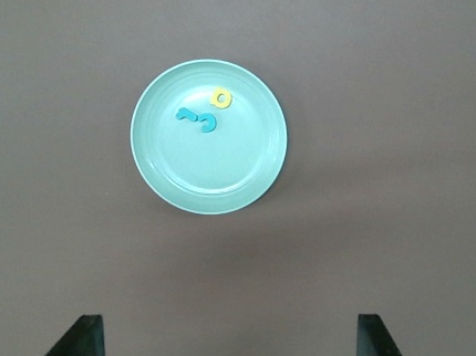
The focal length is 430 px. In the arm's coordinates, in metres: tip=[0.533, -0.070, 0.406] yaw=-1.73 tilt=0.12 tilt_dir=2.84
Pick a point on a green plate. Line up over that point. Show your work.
Green plate: at (209, 165)
Where the gripper would land: (256, 147)
Offset right in the image: about -0.061 m
Offset up in the image: about -0.024 m
Image right, in the arm's axes = (cos(yaw), sin(yaw)) = (cos(-1.73), sin(-1.73)) = (-0.159, -0.987)
Image up, in the arm's axes = (-sin(yaw), cos(yaw)) = (0.987, -0.159)
Move = offset right * image right + offset up * image up = -0.061 * (-0.159, -0.987) + (-0.024) * (0.987, -0.159) = (-0.014, 0.064) m
New position = tip + move = (0.533, -0.070) + (-0.014, 0.064) = (0.519, -0.006) m
Length of the move = sqrt((-0.014)^2 + 0.064^2) = 0.066 m
Lined up already (within 0.02 m)? 0.066 >= 0.02, so no
